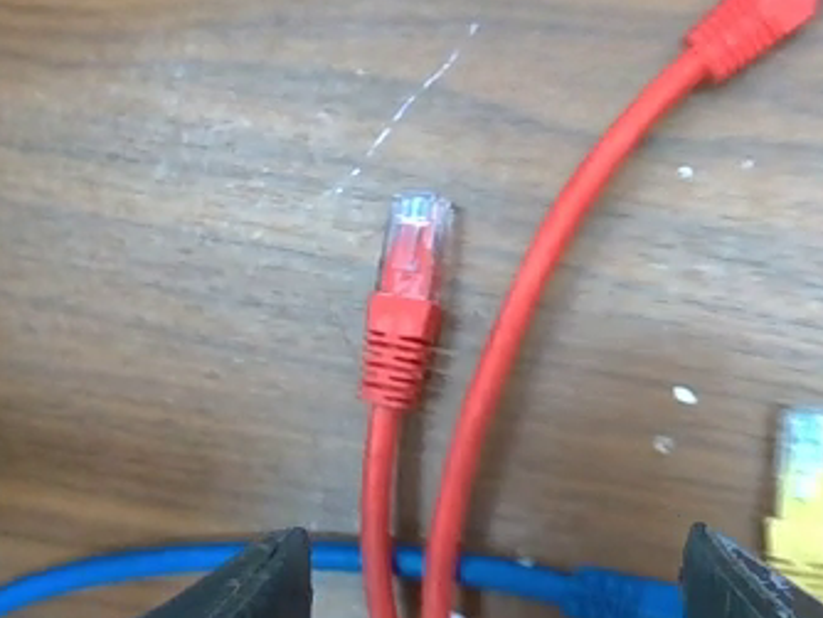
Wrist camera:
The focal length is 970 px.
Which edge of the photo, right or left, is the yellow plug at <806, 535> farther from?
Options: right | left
left
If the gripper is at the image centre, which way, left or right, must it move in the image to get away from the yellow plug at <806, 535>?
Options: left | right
left
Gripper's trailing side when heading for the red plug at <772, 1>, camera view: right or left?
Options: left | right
left
